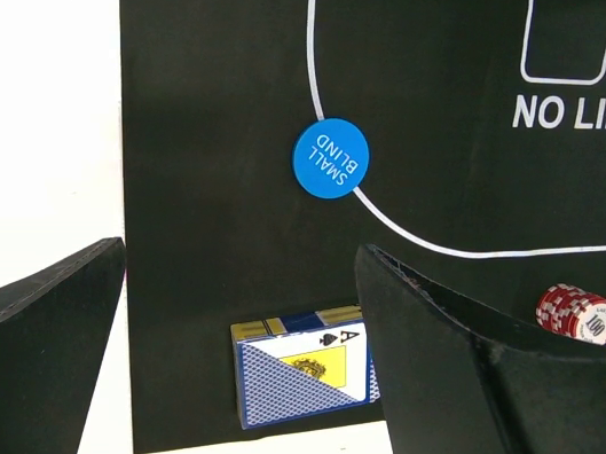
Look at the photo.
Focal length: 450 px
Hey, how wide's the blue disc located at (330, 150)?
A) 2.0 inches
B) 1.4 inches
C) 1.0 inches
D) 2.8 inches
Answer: A
